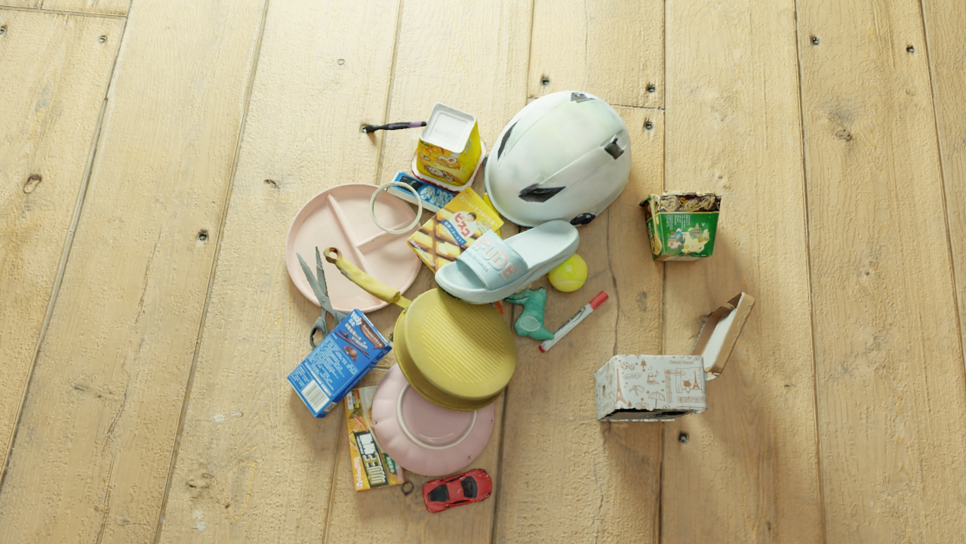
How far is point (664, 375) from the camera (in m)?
0.966
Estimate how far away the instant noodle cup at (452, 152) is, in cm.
116.3
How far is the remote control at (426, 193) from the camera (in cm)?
117.6
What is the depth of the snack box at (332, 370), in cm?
107.1
